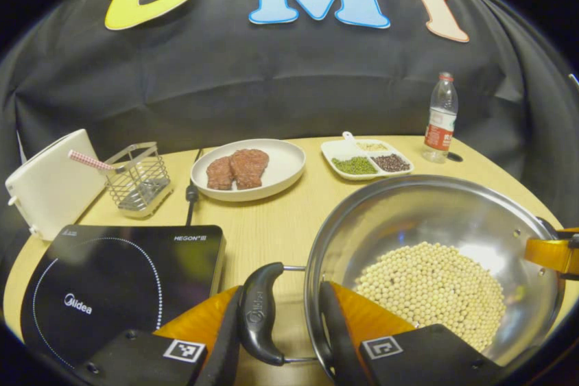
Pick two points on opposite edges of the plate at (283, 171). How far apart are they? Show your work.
Real size ≈ 21.7 cm
Edges: (191, 178), (305, 162)
Apparent size = √((305 - 191)² + (178 - 162)²) = 115 px
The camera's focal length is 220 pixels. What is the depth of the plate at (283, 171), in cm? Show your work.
Distance from the camera = focal length × real size / apparent size = 220 × 21.7 / 115 = 41.5 cm
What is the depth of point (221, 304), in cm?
11.4
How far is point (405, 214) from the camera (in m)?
0.209
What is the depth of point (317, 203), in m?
0.318
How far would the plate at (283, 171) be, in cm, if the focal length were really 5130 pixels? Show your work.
Distance from the camera = focal length × real size / apparent size = 5130 × 21.7 / 115 = 968.0 cm
